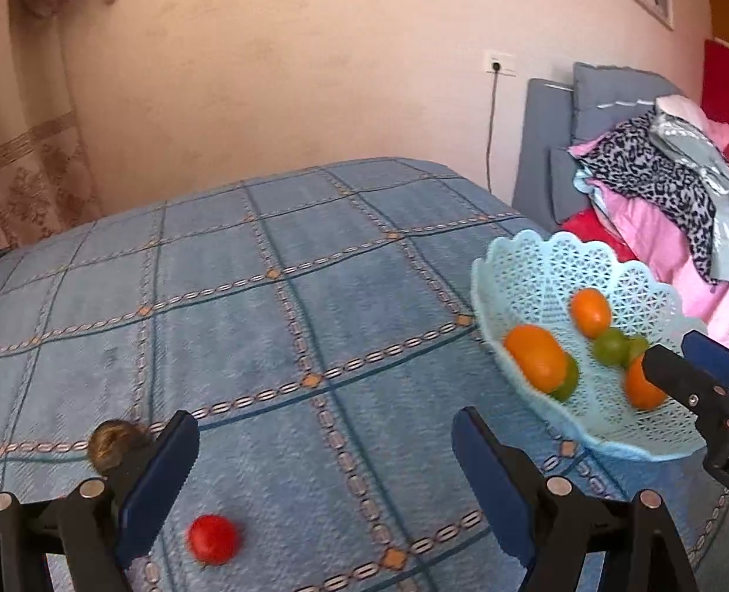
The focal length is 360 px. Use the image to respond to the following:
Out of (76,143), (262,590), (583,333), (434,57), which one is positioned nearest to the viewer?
(262,590)

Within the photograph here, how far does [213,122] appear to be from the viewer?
964mm

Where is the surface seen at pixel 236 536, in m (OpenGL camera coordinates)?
(-0.061, -0.120, -0.142)

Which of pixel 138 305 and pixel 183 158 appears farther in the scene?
pixel 183 158

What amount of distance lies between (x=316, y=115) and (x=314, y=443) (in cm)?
112.7

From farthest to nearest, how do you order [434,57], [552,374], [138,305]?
[434,57], [138,305], [552,374]

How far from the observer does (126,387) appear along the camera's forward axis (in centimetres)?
21.7

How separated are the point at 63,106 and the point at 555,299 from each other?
1239 millimetres

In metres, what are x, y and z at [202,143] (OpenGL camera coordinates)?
(-0.501, 0.494, -0.988)

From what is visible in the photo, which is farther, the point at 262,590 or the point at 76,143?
the point at 76,143

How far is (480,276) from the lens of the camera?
228 millimetres

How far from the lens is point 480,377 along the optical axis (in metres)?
0.236

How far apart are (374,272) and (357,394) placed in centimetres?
13.0

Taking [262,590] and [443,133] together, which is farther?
[443,133]

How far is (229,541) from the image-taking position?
0.136 metres

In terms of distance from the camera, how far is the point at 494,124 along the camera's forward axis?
52.51 inches

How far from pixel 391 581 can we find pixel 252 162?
3.888 feet

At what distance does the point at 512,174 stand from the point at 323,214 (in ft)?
4.660

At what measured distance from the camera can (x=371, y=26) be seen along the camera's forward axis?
95.2cm

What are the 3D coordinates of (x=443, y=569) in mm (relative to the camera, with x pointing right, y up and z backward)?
(45, -136, -140)

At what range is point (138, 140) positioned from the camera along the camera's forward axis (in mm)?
891

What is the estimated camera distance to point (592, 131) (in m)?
1.218

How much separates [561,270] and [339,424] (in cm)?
22.8
